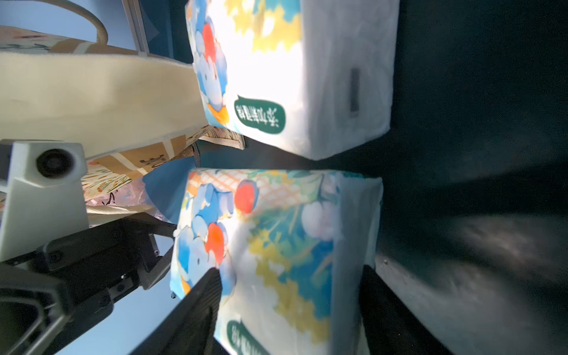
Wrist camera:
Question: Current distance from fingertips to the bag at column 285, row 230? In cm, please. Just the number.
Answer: 2.8

